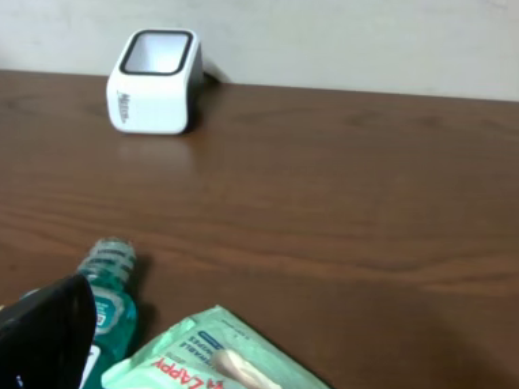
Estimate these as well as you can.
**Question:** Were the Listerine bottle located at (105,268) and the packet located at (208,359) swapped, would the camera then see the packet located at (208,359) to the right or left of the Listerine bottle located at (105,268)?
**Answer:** Left.

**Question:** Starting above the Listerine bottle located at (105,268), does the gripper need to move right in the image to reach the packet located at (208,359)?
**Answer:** Yes.

